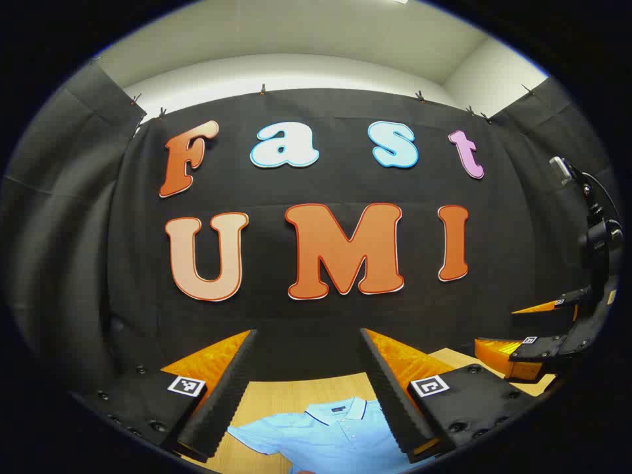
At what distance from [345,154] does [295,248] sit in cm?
42.4

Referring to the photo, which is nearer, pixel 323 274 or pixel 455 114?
pixel 323 274

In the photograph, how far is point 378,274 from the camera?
63.7cm

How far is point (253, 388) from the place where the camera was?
1.777 feet

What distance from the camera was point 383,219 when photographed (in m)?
0.656

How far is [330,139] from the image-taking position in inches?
28.57

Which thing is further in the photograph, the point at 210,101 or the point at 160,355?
the point at 210,101

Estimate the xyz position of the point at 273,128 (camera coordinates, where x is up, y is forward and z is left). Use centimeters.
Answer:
(49.4, 72.6, 16.5)

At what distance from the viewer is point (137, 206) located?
669 mm

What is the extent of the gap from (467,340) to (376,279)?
0.617 meters

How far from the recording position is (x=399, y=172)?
2.317ft

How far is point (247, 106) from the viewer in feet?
2.534

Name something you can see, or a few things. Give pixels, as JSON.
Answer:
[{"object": "shirt", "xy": [335, 428]}]

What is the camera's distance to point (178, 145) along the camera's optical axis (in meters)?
0.739

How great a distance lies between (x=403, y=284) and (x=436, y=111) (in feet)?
3.370

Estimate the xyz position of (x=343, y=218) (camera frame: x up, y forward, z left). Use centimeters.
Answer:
(6.5, 66.3, -8.9)

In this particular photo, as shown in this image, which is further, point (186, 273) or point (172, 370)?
point (186, 273)

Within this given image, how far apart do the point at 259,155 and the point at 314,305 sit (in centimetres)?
62.2
